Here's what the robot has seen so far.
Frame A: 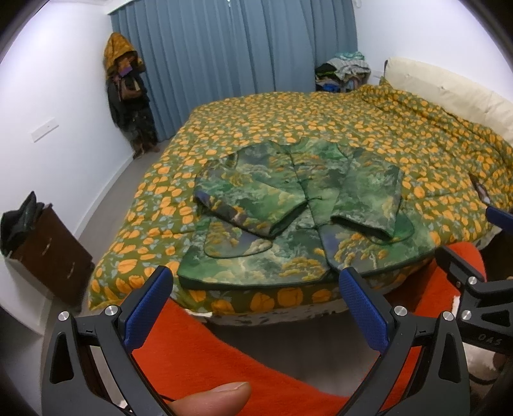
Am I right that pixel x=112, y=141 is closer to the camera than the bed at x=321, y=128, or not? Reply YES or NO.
NO.
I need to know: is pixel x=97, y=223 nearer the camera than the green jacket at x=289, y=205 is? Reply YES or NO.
NO.
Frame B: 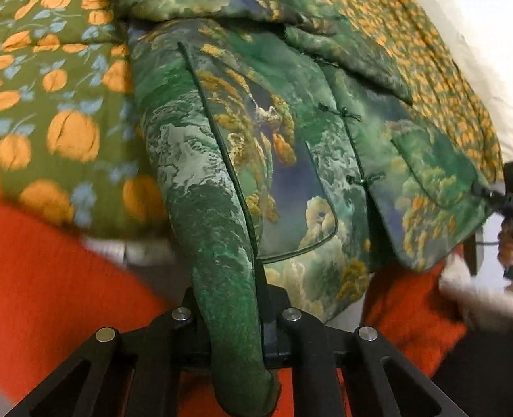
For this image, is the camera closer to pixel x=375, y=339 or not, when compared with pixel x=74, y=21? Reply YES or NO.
YES.
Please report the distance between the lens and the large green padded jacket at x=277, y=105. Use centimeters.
About 20.2cm.
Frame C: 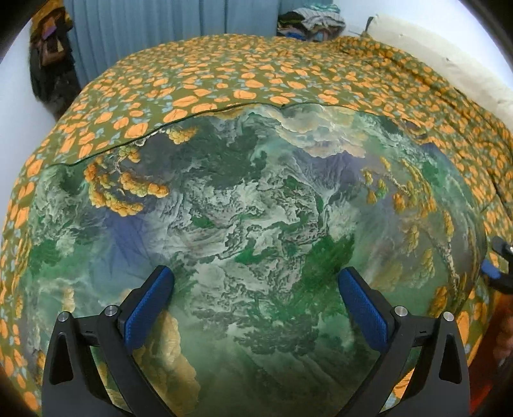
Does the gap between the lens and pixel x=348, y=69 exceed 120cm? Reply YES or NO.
NO.
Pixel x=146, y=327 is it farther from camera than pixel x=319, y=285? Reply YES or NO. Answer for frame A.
NO.
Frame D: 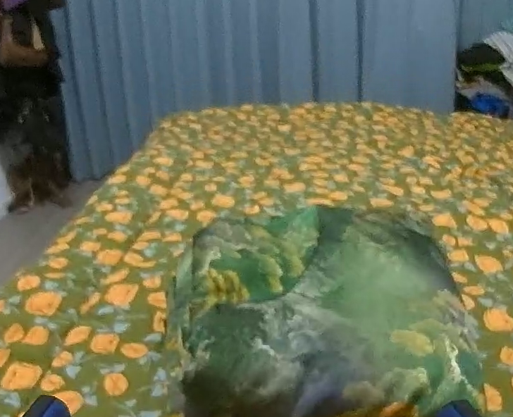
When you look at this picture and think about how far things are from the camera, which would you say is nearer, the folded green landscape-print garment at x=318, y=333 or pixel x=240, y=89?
The folded green landscape-print garment at x=318, y=333.
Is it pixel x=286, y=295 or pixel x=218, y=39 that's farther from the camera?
Pixel x=218, y=39.
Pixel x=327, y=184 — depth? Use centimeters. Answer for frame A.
About 49.8cm.
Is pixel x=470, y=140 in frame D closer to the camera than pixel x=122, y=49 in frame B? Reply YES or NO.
NO.
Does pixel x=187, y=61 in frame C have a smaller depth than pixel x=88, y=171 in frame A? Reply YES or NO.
YES.
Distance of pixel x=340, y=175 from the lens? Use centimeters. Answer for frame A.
About 51.9cm.
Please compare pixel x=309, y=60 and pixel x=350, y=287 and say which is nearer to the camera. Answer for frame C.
Pixel x=350, y=287.
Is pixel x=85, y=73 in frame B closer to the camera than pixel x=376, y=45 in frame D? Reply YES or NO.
YES.
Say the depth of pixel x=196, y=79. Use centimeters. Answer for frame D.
About 219.7cm.
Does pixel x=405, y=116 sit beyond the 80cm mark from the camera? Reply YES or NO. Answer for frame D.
YES.
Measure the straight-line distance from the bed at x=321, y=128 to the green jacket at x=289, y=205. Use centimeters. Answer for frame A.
About 66.2cm.
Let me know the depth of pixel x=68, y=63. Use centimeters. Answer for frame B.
About 13.6cm.
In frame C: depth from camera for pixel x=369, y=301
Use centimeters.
About 7.0cm.
